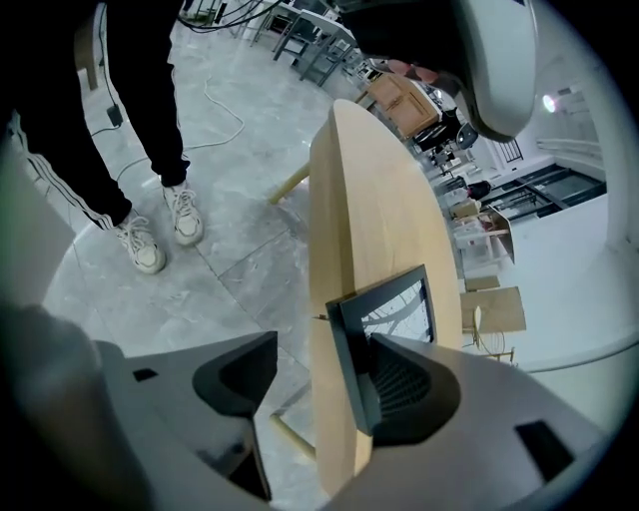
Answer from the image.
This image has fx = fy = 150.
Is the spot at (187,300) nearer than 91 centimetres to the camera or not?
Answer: yep
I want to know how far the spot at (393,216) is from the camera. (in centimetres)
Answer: ~18.6 centimetres
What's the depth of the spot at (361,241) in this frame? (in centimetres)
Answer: ~13.3 centimetres
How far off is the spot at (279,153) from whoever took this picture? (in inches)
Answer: ~26.1 inches
